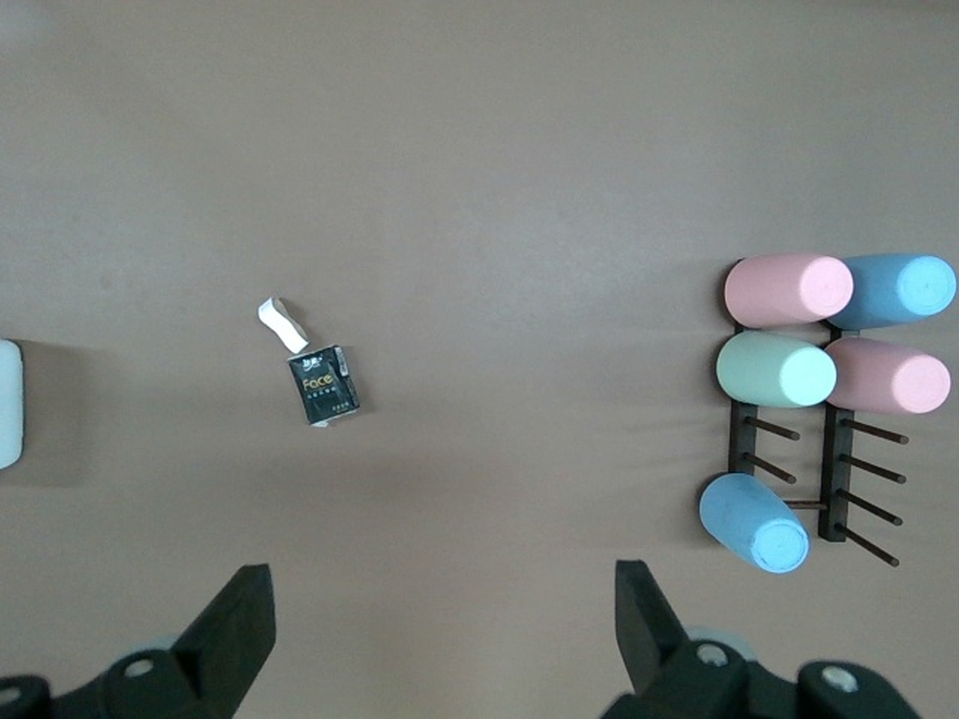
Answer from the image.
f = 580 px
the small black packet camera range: 0.61 m
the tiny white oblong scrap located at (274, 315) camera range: 0.61 m
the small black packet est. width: 0.06 m
